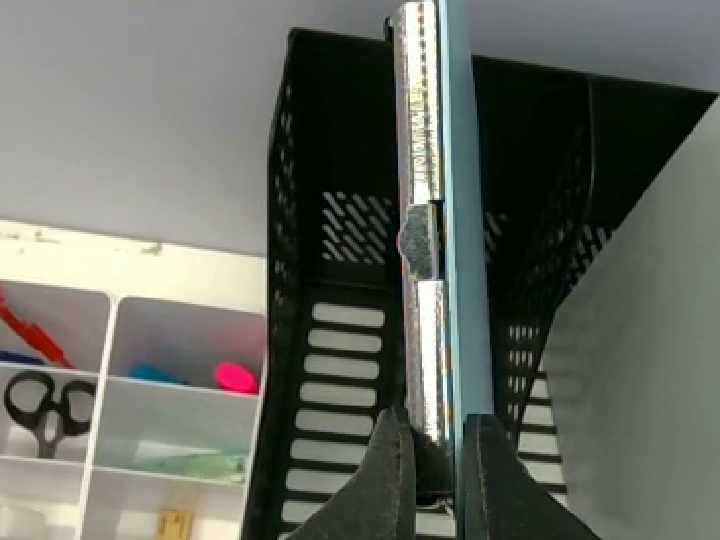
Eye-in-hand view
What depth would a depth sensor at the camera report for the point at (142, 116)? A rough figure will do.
54 cm
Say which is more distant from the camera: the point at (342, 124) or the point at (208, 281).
The point at (208, 281)
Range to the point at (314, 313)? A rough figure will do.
64 cm
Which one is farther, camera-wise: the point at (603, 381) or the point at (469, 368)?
The point at (603, 381)
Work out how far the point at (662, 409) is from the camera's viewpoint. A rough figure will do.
44 cm
